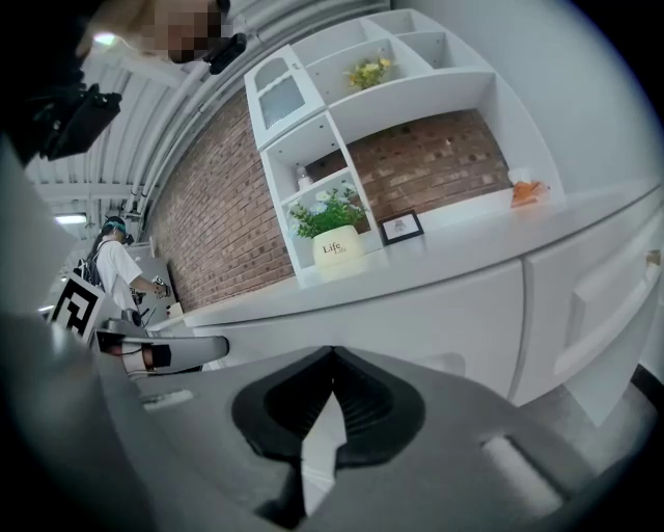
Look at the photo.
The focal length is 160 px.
Is the camera more than 20 cm away from the spot at x=293, y=150? Yes or no?
Yes.
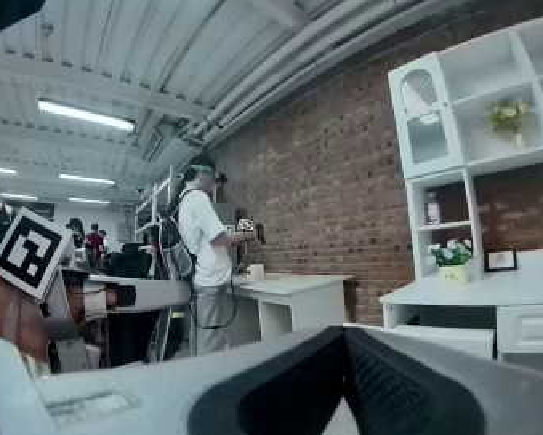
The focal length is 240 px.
Is the camera more than 10 cm away from the spot at x=188, y=296? Yes or no?
Yes.
